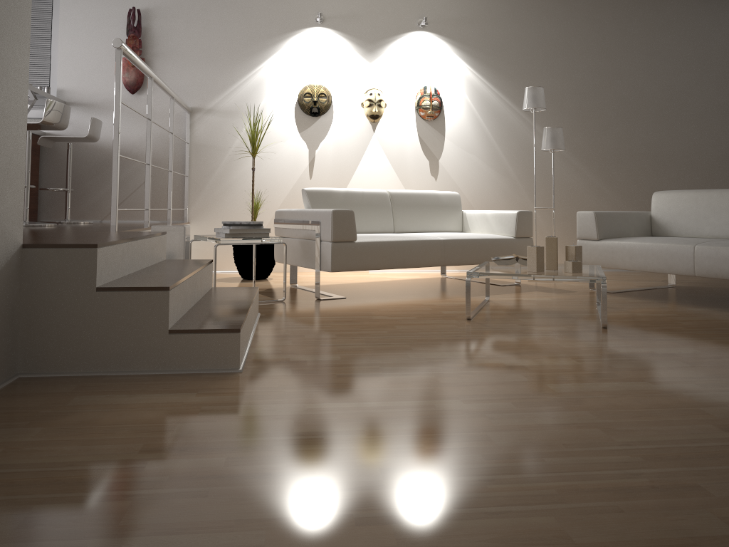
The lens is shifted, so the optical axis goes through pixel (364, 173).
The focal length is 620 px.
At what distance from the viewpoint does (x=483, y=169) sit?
5.97 meters

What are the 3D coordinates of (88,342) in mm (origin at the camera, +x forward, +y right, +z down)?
(2171, -961, 586)

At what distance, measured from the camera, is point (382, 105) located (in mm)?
5799

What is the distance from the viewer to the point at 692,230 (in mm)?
4408

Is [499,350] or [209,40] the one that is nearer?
[499,350]

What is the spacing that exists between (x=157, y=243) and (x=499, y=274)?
5.82 ft

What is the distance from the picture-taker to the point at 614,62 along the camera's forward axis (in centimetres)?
618

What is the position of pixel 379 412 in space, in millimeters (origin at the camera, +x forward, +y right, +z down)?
(1789, 42, 684)

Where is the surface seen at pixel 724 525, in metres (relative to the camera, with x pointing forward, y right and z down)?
(1.16, 0.67, 0.65)

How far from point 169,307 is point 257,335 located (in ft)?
2.37

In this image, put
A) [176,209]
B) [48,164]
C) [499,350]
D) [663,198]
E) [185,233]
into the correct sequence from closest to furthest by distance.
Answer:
[499,350], [185,233], [663,198], [176,209], [48,164]

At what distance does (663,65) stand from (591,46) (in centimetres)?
76

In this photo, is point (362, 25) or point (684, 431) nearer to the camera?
point (684, 431)

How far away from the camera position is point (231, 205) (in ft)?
18.7

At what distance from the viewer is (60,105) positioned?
4.27 meters

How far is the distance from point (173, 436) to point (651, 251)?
3.37m

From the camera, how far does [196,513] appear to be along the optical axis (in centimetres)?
119

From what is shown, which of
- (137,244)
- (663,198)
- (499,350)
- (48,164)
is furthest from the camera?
(48,164)

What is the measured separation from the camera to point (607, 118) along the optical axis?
242 inches

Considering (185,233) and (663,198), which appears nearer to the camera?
(185,233)

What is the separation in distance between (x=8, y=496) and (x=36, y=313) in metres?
1.01

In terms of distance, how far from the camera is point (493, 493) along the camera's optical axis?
1.28 m

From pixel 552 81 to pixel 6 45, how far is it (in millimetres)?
5079
